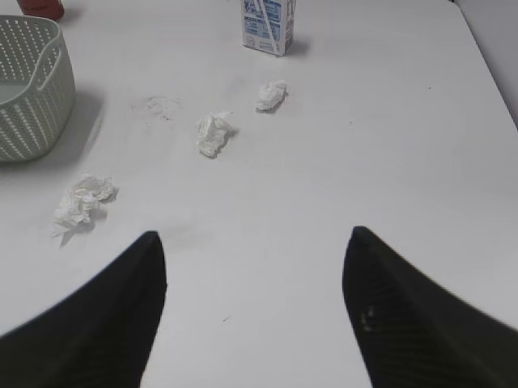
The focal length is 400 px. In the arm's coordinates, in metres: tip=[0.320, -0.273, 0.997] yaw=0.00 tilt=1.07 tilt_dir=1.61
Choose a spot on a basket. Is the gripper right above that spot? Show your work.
Basket: pixel (36, 77)
Going straight down, the gripper lands at: (274, 386)
Gap right in the image ≈ -0.201 m
Gap up in the image ≈ 0.241 m
Image right, in the arm's axes = (cos(yaw), sin(yaw)) = (cos(0.00), sin(0.00)) = (1.000, 0.000)
Image up, in the arm's axes = (-sin(yaw), cos(yaw)) = (0.000, 1.000)
Move = gap right × image right + gap up × image up = -0.201 × (1.000, 0.000) + 0.241 × (0.000, 1.000) = (-0.201, 0.241) m
Target = tip + move = (0.320, -0.273) + (-0.201, 0.241) = (0.119, -0.032) m
Distance to move = √((-0.201)² + 0.241²) = 0.314 m
Lined up (within 0.02 m)? 0.314 ≥ 0.02, so no
